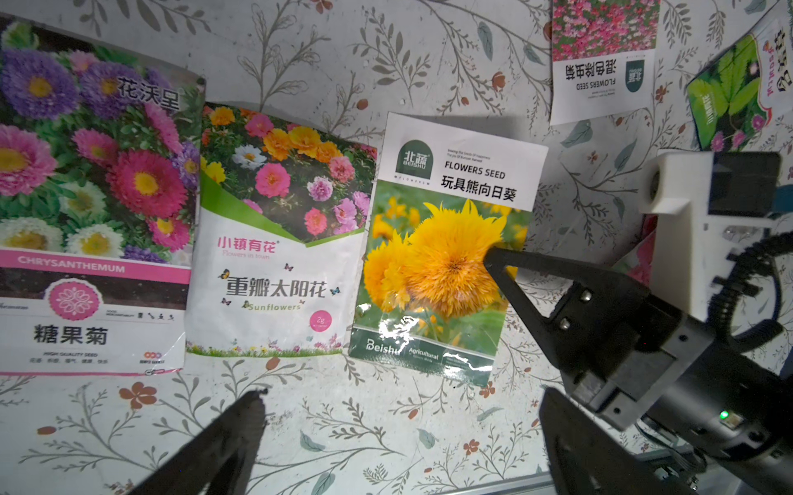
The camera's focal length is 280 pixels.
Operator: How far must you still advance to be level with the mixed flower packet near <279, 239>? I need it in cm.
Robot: 10.5 centimeters
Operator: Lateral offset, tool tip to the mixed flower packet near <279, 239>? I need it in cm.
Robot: left by 7.8 centimeters
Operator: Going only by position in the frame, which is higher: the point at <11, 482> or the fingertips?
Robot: the fingertips
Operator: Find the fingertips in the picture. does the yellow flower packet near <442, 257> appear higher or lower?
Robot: higher
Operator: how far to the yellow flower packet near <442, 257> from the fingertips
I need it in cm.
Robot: 12.2 centimeters
